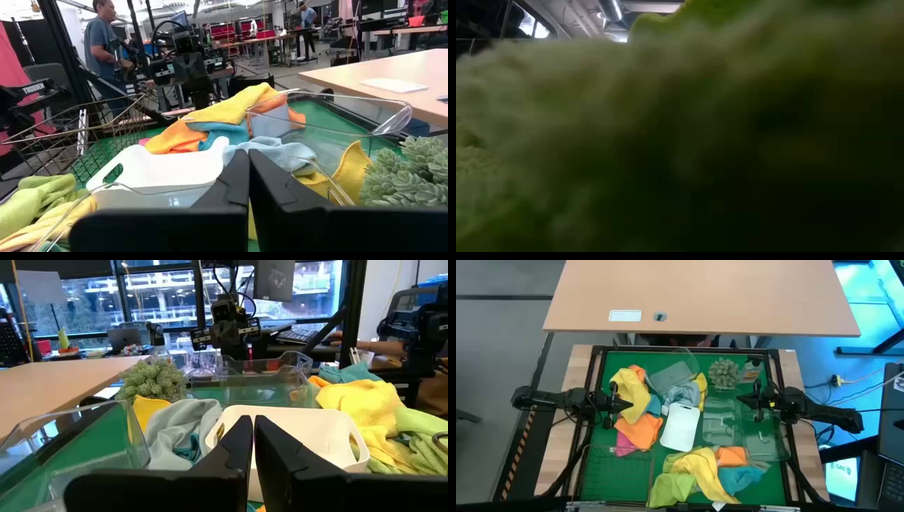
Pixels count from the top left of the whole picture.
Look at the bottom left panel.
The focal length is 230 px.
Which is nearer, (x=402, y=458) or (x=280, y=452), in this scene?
(x=280, y=452)

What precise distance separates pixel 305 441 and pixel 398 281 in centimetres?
355.3

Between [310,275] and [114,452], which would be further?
[310,275]

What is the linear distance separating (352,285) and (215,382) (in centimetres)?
50.6

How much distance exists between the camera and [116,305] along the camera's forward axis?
3.305m

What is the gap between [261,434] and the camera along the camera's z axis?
87mm

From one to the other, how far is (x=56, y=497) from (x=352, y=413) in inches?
18.46

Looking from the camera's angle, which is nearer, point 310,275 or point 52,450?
point 52,450

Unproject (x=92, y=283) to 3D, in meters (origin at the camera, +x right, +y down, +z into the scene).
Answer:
(-1.904, -1.490, 3.187)

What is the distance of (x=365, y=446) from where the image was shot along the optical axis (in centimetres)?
29.5

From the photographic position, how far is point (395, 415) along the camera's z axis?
346 mm

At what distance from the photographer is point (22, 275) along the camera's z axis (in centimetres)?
260.9

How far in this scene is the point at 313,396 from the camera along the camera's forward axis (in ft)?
1.379

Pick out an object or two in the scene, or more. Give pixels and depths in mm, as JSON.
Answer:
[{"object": "round spiky grey-green plant", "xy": [151, 380], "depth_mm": 478}]

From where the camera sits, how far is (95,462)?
15.54 inches

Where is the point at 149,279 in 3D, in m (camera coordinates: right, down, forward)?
(-1.089, -1.564, 3.228)

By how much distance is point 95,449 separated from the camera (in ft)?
1.389

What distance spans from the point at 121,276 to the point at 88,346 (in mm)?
1160
